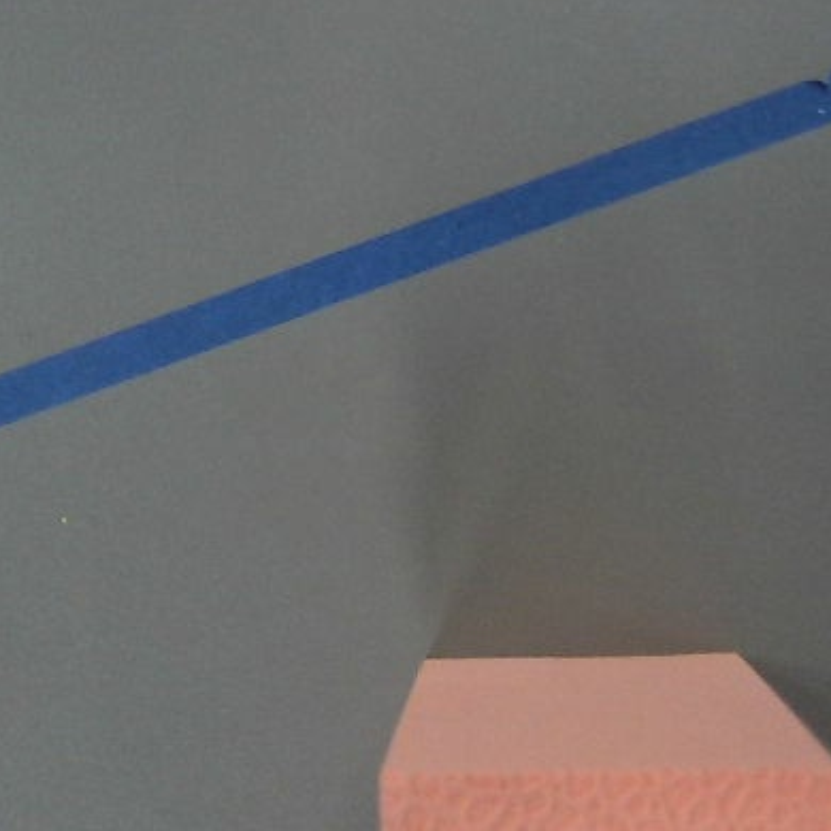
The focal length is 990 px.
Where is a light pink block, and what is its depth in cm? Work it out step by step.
Position in the image: (510, 744)
Opposite edges: (393, 742), (817, 742)
Size in pixels = 817 - 393 = 424 px
Real size ≈ 6.1 cm
Depth = focal length * real size / size in pixels = 990 * 6.1 / 424 = 14.2 cm
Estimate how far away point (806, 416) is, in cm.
19.6
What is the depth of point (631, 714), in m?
0.156
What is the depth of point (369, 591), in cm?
19.7
